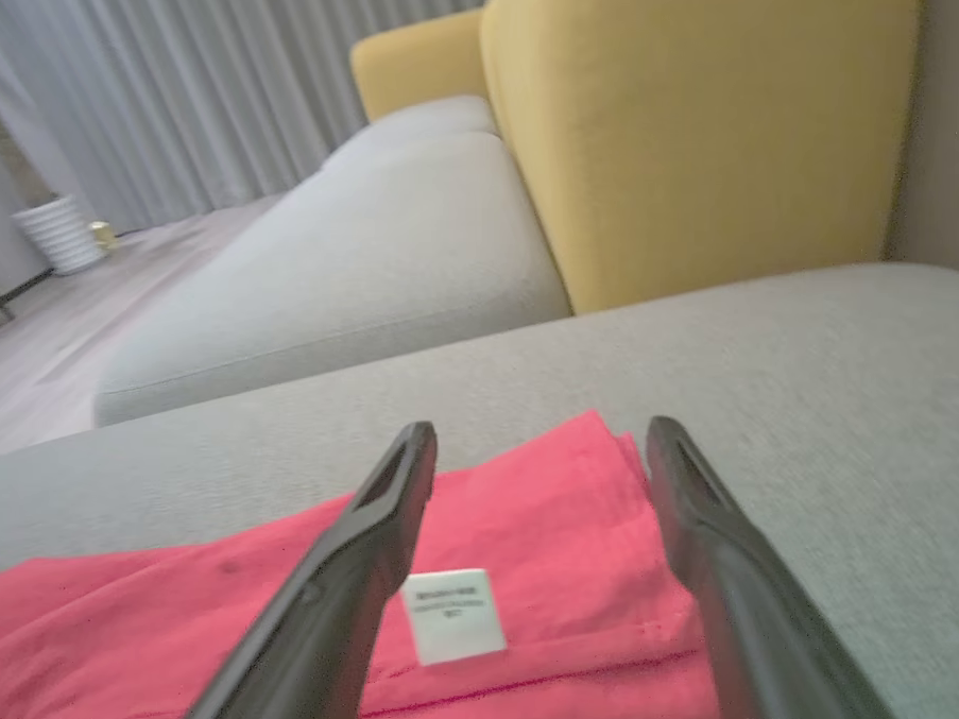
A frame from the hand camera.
The camera's distance to the label seen at (446,598) comes out to fifteen centimetres.
The distance of the garment seen at (60,646) from the white plant pot seen at (54,226) is about three hundred sixty-two centimetres.
